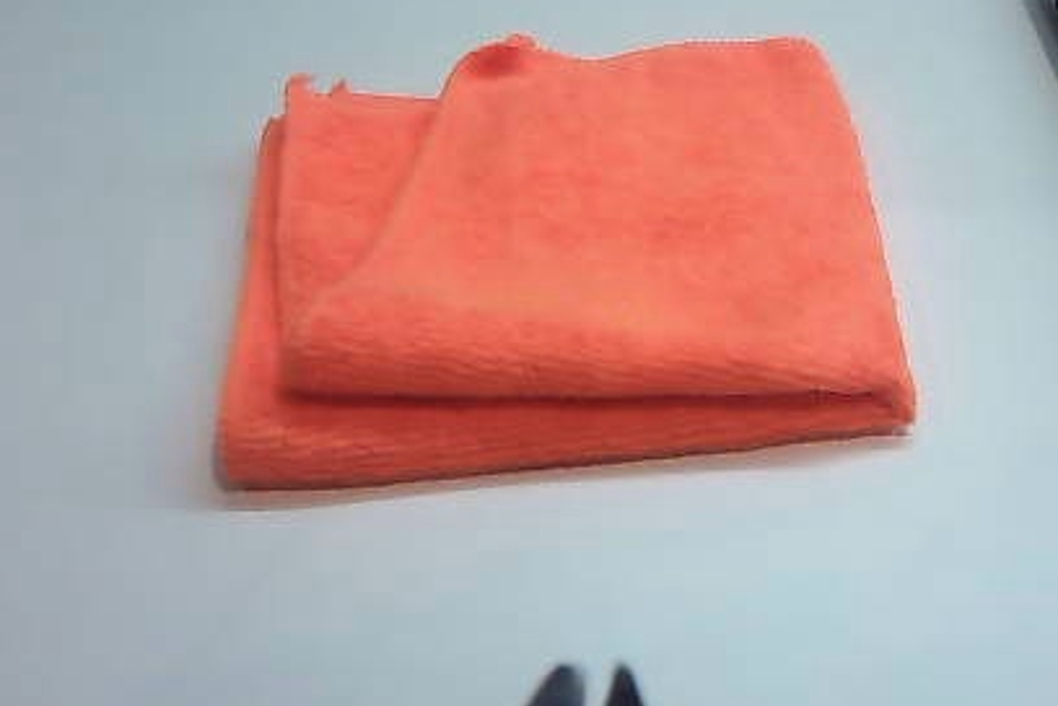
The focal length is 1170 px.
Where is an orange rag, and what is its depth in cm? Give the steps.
Position in the image: (571, 258)
Edge pixels: (244, 279), (874, 219)
Apparent size = sqrt((874 - 244)^2 + (279 - 219)^2) = 633 px
True size: about 16.3 cm
Depth = focal length * true size / apparent size = 1170 * 16.3 / 633 = 30.1 cm
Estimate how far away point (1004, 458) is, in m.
0.269
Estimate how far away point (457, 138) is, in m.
0.339
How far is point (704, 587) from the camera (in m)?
0.240
